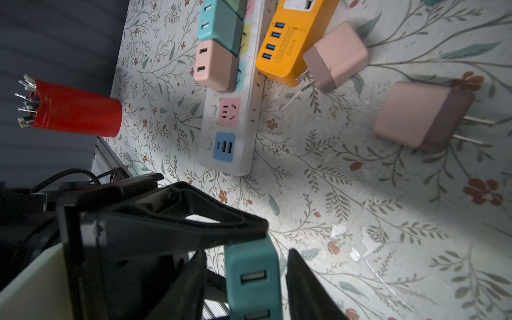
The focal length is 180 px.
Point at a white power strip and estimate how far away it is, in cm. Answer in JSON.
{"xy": [235, 116], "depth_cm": 22.4}
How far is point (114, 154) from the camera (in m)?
0.51
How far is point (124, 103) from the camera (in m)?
0.48
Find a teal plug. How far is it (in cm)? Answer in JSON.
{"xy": [219, 22], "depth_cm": 19.2}
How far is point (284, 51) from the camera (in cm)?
19.0
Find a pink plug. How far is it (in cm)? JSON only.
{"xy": [214, 65], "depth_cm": 19.4}
